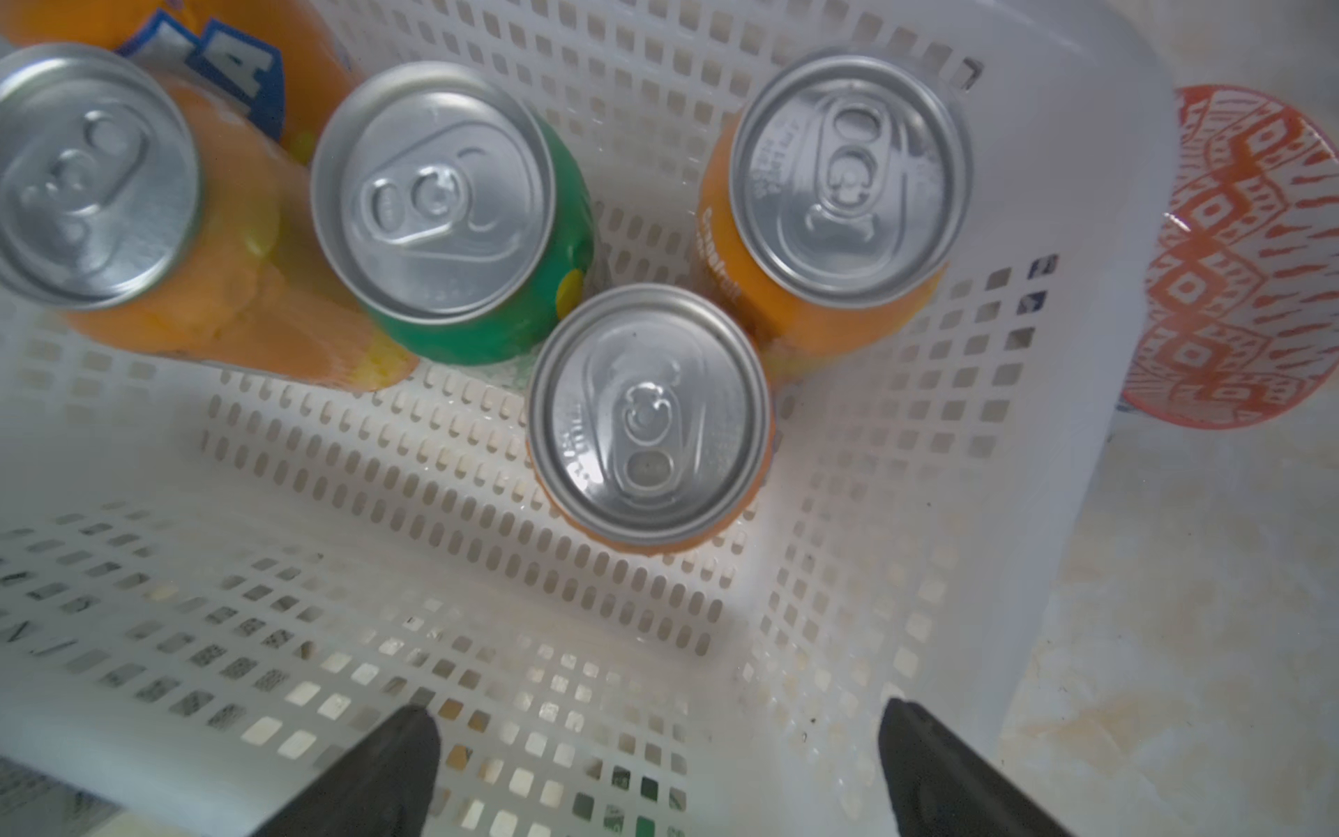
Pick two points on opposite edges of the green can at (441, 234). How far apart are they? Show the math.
Real size ~ 5.7 cm
Edges: (376, 320), (533, 113)
Size in the image = sqrt((533 - 376)**2 + (320 - 113)**2) = 260 px
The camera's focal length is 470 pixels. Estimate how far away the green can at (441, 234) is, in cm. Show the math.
Depth = focal length * real size / size in the image = 470 * 5.7 / 260 = 10.3 cm
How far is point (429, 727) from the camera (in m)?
0.09
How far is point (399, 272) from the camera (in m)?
0.11
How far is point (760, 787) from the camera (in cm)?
17.0
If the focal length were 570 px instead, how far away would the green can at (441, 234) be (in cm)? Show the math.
Depth = focal length * real size / size in the image = 570 * 5.7 / 260 = 12.5 cm
